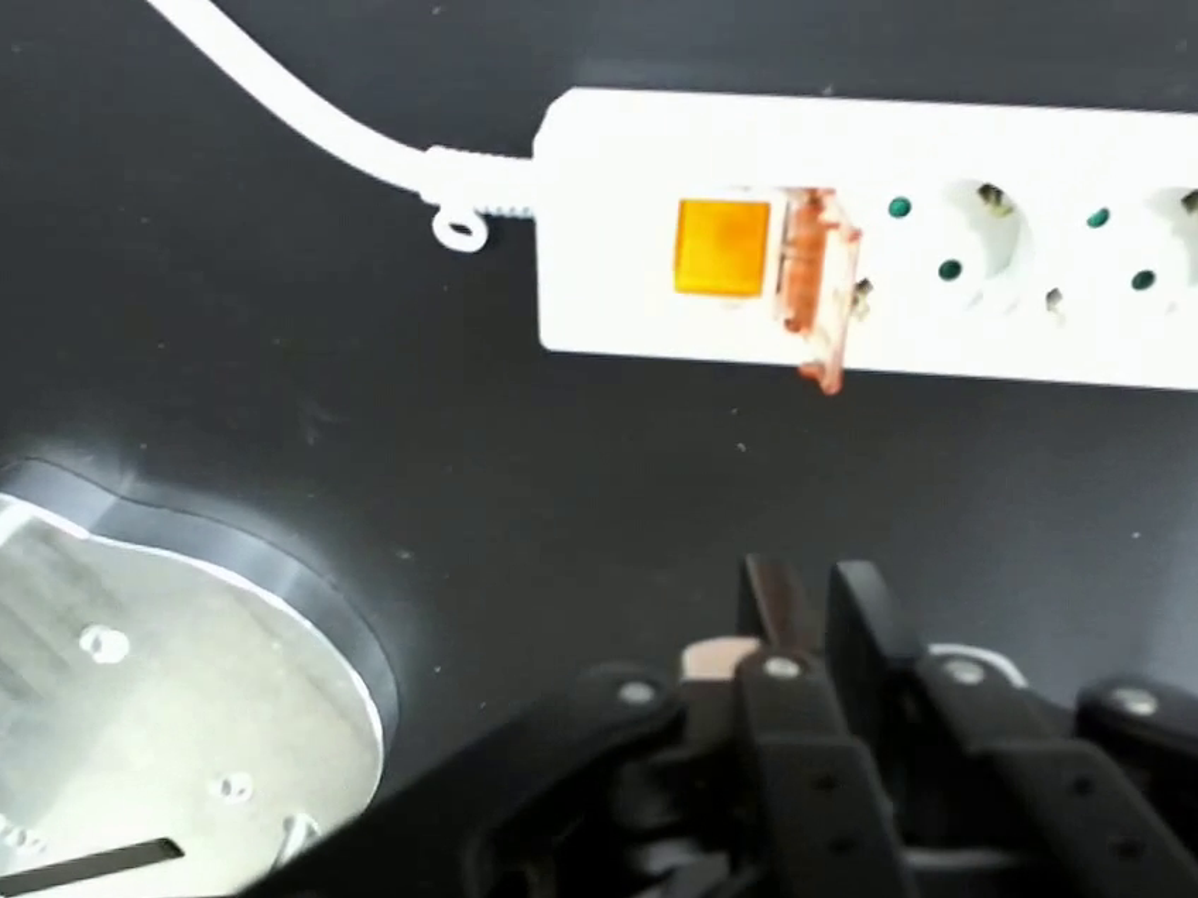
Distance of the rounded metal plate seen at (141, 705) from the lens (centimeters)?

34.5 cm.

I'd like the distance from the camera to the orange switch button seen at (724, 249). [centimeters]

22.3 cm.

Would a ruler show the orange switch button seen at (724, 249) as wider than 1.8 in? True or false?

False.

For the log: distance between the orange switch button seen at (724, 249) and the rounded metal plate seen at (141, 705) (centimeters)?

25.1 cm.

